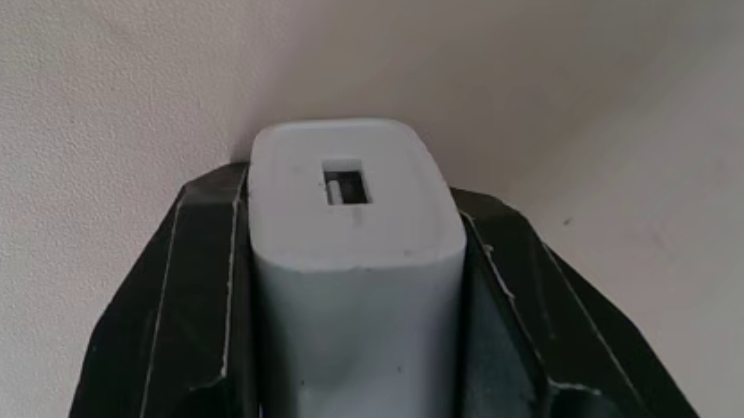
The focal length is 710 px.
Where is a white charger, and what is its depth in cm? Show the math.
Position in the image: (355, 220)
Edges: (263, 331), (454, 328)
Span in the image = √((454 - 263)² + (331 - 328)²) = 191 px
Physical span ≈ 2.0 cm
Distance from the camera = focal length × physical span / span in the image = 710 × 2.0 / 191 = 7.4 cm
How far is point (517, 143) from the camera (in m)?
0.10
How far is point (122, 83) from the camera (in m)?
0.09
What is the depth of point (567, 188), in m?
0.10
